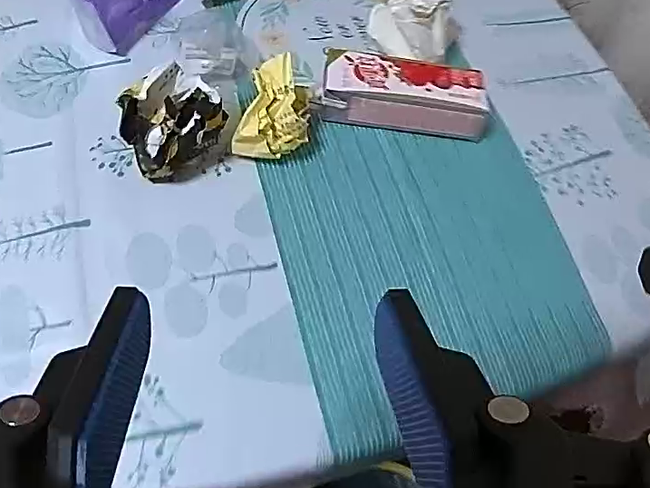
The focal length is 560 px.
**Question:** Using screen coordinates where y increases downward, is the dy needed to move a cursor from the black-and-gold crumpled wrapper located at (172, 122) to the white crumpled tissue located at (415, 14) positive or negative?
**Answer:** Negative

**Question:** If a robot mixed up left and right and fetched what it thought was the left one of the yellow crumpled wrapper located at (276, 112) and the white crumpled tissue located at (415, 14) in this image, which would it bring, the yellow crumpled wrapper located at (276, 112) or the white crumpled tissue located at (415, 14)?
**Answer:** The white crumpled tissue

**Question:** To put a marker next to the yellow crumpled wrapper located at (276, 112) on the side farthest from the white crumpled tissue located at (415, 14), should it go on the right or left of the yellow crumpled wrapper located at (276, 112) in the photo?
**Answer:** Left

